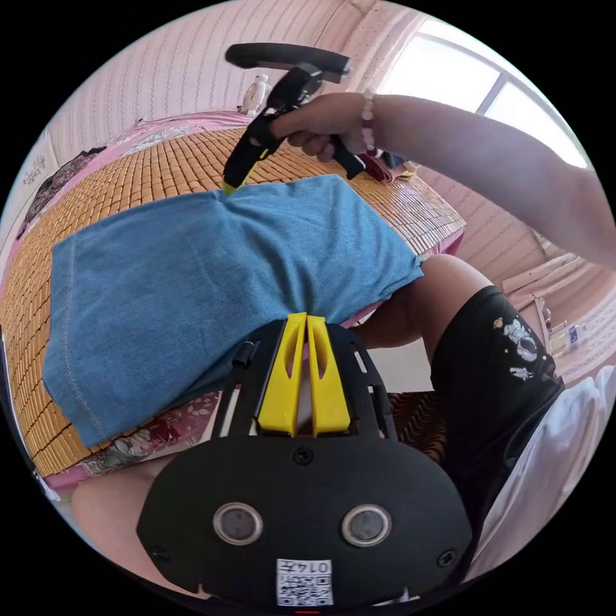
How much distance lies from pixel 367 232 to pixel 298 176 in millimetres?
225

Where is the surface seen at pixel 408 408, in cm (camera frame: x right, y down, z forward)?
(19.8, 19.0, 30.4)

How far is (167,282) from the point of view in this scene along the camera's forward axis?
0.157 meters

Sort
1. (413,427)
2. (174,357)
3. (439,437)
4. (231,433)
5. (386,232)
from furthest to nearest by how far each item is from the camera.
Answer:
(386,232) > (413,427) > (439,437) > (174,357) > (231,433)

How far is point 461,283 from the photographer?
259 millimetres

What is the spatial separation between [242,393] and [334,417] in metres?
0.039

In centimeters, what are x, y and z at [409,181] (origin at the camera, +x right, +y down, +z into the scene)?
(48.8, -64.7, 66.3)

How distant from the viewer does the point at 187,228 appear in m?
0.192

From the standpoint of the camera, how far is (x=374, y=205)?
1.285ft

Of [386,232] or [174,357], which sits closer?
[174,357]

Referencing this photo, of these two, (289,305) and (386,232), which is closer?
(289,305)

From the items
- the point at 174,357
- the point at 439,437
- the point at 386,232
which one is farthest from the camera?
the point at 386,232

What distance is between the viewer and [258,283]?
0.622 ft

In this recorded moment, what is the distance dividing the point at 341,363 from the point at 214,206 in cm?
28.0

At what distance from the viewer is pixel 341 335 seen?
103mm

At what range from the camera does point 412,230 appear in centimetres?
39.9

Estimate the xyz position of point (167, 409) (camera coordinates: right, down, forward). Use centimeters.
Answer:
(-14.7, 9.8, 13.5)

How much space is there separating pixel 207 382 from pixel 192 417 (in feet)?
0.171

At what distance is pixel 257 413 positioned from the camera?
0.062 metres

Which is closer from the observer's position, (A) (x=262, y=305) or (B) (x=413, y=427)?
(A) (x=262, y=305)

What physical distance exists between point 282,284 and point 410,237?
361 mm

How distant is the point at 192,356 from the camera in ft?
0.474

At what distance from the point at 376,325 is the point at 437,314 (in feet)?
0.698
